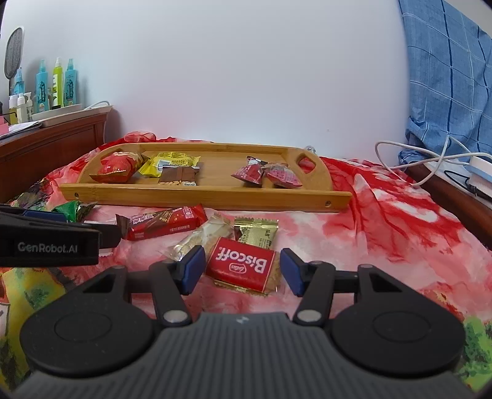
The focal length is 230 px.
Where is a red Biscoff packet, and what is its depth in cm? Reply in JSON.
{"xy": [242, 267], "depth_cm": 15.9}
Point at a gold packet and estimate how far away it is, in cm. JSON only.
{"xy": [256, 234], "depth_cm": 19.7}
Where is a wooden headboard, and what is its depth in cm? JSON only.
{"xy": [52, 138], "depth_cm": 40.4}
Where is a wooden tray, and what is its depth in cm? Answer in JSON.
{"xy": [196, 196], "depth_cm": 25.0}
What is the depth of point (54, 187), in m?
0.272
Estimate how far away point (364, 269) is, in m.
0.083
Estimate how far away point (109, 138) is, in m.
0.711
